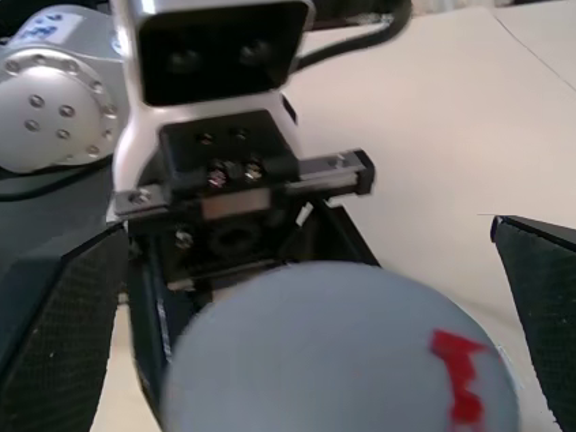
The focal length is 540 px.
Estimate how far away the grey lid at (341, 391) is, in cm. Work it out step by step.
Actual size ≈ 4.8 cm
Edge pixels: (164, 391), (515, 391)
Apparent size = 515 − 164 = 351 px
Distance from the camera = focal length × actual size / apparent size = 540 × 4.8 / 351 = 7.4 cm
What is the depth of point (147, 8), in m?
0.11
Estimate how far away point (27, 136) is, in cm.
21.6
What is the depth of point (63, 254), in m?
0.08
